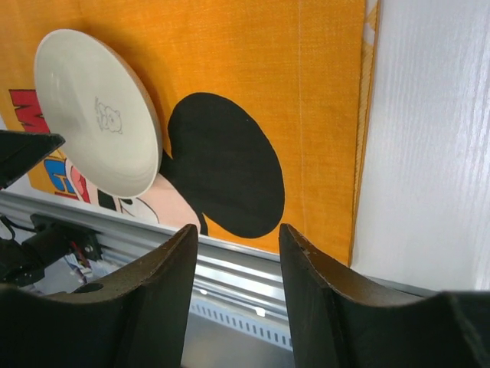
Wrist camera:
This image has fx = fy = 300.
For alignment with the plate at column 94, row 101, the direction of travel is left.
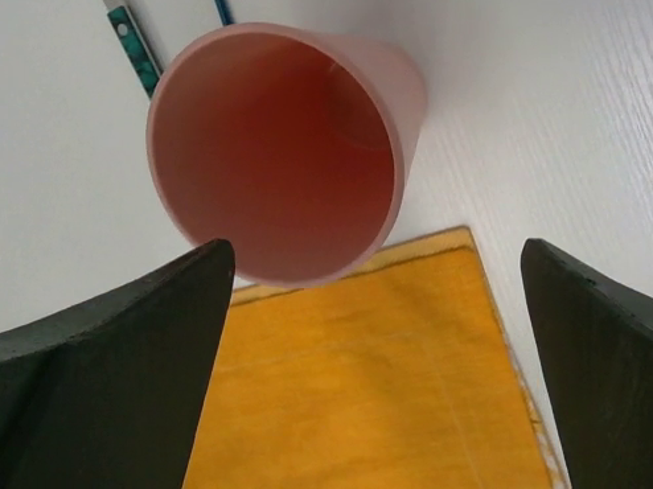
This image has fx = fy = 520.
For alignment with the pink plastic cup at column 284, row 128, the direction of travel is left.
